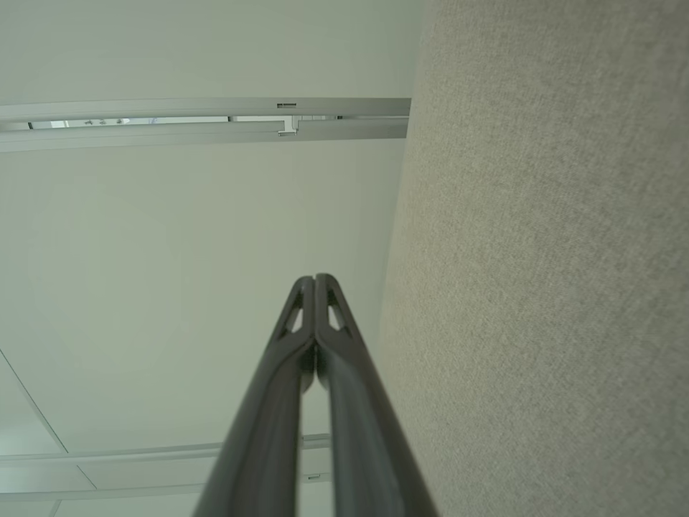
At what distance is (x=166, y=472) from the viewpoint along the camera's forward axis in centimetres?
110.6

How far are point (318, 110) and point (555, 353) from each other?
60.1 centimetres

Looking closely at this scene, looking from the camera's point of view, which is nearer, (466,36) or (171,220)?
(466,36)

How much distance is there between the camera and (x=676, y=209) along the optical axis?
12.5cm

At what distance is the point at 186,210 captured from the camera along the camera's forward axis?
0.71m

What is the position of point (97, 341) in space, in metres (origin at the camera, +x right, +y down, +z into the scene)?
(-0.630, 0.214, 0.829)

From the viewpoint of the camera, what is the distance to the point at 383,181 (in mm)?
751

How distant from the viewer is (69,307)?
769mm

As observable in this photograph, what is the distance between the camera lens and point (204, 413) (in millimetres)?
1019

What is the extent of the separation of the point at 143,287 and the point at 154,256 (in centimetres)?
9.1

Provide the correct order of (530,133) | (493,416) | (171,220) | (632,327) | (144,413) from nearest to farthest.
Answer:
(632,327), (530,133), (493,416), (171,220), (144,413)

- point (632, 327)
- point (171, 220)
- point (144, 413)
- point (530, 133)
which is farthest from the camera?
point (144, 413)

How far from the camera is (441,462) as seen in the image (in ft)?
1.00

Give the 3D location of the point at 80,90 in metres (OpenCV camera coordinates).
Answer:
(-0.477, -0.307, 0.578)

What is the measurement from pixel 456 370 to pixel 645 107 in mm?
196

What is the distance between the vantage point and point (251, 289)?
831 mm

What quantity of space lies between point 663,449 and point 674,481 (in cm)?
1.1

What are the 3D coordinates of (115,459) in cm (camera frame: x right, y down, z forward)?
(-73.9, 65.3, 104.7)

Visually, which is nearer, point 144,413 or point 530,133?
point 530,133

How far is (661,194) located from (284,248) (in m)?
0.71

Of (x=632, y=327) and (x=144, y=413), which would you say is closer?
(x=632, y=327)

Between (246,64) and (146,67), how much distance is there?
17.9 cm

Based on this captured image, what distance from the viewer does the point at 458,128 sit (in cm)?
25.7
